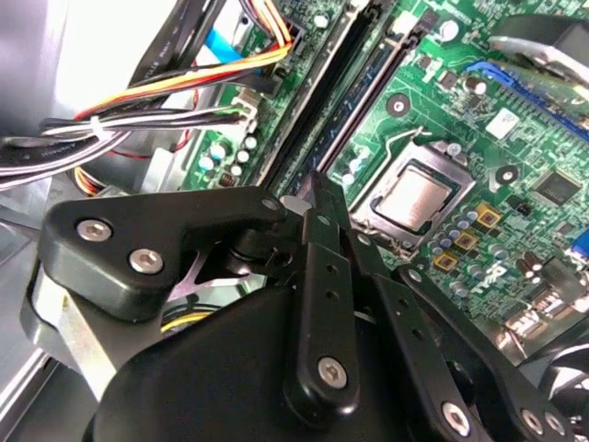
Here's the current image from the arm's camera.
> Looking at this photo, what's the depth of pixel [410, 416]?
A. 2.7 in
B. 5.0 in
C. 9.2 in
A.
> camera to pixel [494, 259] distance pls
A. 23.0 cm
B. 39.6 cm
A.
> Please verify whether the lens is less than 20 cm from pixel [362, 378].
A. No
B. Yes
B.
